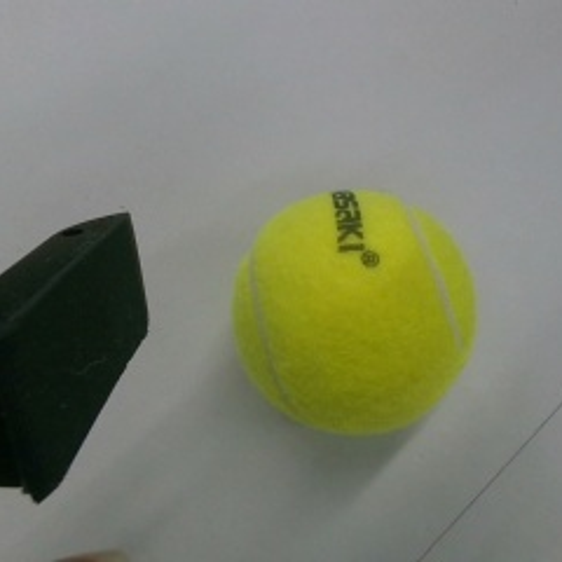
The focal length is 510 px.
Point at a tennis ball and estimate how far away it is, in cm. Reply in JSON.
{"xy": [354, 310], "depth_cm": 10.9}
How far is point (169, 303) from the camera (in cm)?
16.4
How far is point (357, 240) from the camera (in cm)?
11.3
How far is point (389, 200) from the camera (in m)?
0.126
